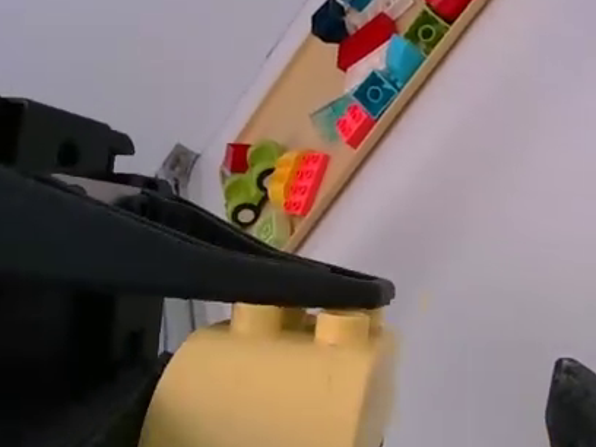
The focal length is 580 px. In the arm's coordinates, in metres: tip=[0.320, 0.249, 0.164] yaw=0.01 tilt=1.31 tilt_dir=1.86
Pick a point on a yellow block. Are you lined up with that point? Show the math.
Yellow block: at (266, 412)
Spot straight below the gripper: (356, 393)
Offset right in the image ~ -0.003 m
Offset up in the image ~ -0.006 m
Image right, in the arm's axes = (cos(yaw), sin(yaw)) = (cos(0.01), sin(0.01)) = (1.000, 0.010)
Image up, in the arm's axes = (-sin(yaw), cos(yaw)) = (-0.010, 1.000)
Move = offset right * image right + offset up * image up = -0.003 * (1.000, 0.010) + (-0.006) * (-0.010, 1.000) = (-0.003, -0.006) m
Target = tip + move = (0.320, 0.249) + (-0.003, -0.006) = (0.317, 0.243) m
Distance to move = sqrt((-0.003)**2 + (-0.006)**2) = 0.007 m
Lined up (within 0.02 m)? 0.007 < 0.02, so yes
